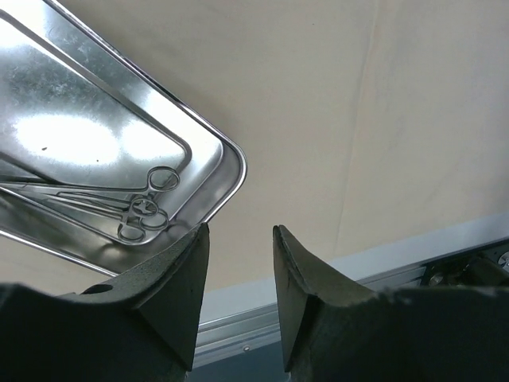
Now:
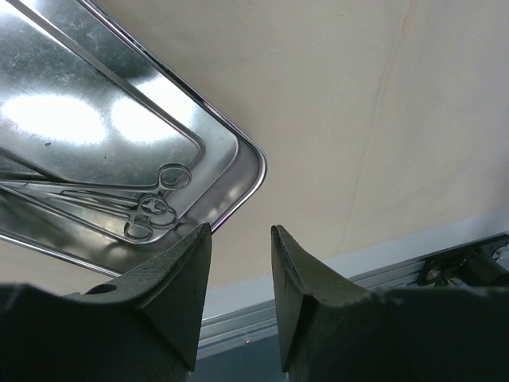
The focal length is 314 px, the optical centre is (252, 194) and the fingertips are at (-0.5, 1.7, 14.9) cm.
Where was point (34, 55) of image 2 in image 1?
[31, 67]
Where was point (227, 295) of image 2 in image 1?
[224, 298]
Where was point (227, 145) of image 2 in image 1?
[213, 148]
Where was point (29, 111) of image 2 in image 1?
[28, 119]
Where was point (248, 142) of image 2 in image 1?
[230, 144]
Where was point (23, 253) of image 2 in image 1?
[23, 252]
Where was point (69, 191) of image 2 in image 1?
[64, 193]
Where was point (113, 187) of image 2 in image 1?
[105, 189]
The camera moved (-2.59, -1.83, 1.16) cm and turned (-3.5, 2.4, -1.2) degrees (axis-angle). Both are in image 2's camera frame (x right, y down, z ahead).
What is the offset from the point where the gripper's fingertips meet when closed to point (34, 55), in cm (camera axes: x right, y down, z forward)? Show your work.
Same point in image 1: (31, 67)
Lens distortion: small
With the camera's turn undone = (31, 67) rotated by (3.5, -2.4, 1.2) degrees = (7, 35)
Shift in x = 7 - 34 = -27 px
Pixels from centre = 7 - 252 = -245 px
Depth = (focal length · move right - pixels from centre · move ahead) / shift = (314 · (-2.59) - (-245) · 1.16) / (-27) = (-813.26 - (-284.2)) / (-27) = -529.06 / (-27) = 19.6 cm
Right of the camera ≈ -13.9 cm
Down from the camera ≈ -8.8 cm
Offset = (right, down, depth) - fingertips = (-13.9, -8.8, 19.6) - (-0.5, 1.7, 14.9) = (-13.4, -10.5, 4.7) cm
Between the fingers? no
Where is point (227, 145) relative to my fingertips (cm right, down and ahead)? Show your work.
Same point in image 1: (213, 148)
Lens distortion: small
With the camera's turn undone = (213, 148) rotated by (3.5, -2.4, 1.2) degrees = (200, 127)
Shift in x = 200 - 227 = -27 px
Pixels from centre = 200 - 252 = -52 px
Depth = (focal length · move right - pixels from centre · move ahead) / shift = (314 · (-2.59) - (-52) · 1.16) / (-27) = (-813.26 - (-60.32)) / (-27) = -752.94 / (-27) = 27.9 cm
Right of the camera = (x - centre x) · depth / focal length = (227 - 252) · 27.9 / 314 = -2.2 cm
Down from the camera = (y - centre y) · depth / focal length = (145 - 194) · 27.9 / 314 = -4.4 cm
Offset = (right, down, depth) - fingertips = (-2.2, -4.4, 27.9) - (-0.5, 1.7, 14.9) = (-1.7, -6.1, 13.0) cm
Between the fingers? no
